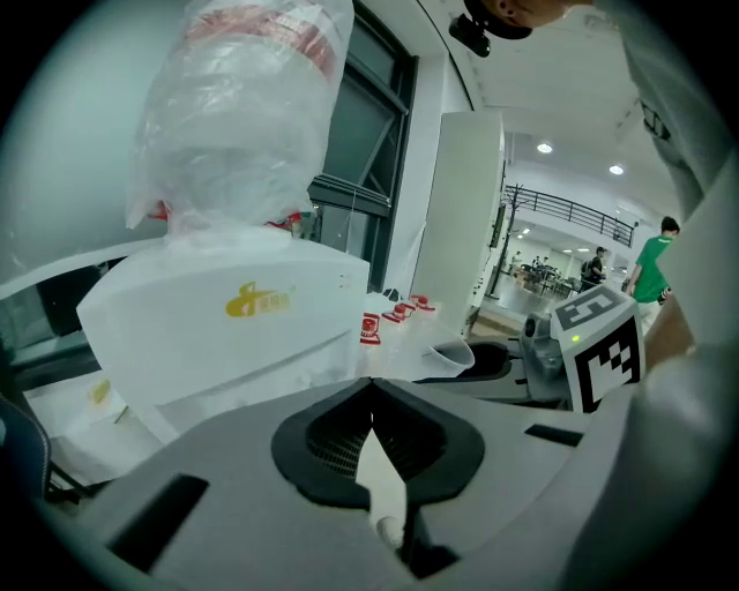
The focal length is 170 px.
**Question:** Pick the nearer of the point at [417, 264] and the point at [291, 264].
**Answer:** the point at [291, 264]

**Question:** Pick the nearer of the point at [401, 241] and the point at [326, 304].
**Answer:** the point at [326, 304]

**Question:** Pick the nearer of the point at [342, 260] and the point at [425, 406].
**Answer:** the point at [425, 406]

**Question:** How far is the point at [291, 264] to the point at [326, 304]? Roughly is fine.
**Answer:** about 6 centimeters

**Question:** Along the viewing direction, how far away is the point at [225, 368]? Roughly is fine.
**Answer:** about 12 centimeters

**Question:** what's the real distance the point at [401, 241] to the point at [225, 368]
Roughly is fine.
**Answer:** about 130 centimeters

